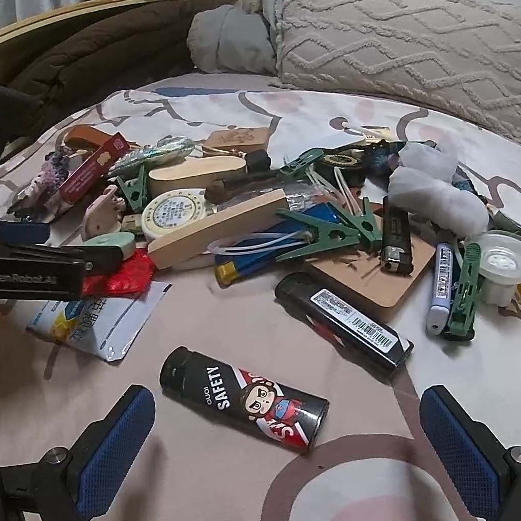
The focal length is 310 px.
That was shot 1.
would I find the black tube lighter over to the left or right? Right
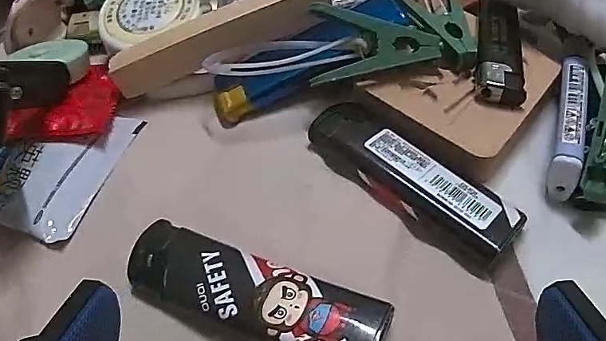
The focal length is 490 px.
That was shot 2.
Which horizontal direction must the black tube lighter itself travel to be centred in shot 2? Left
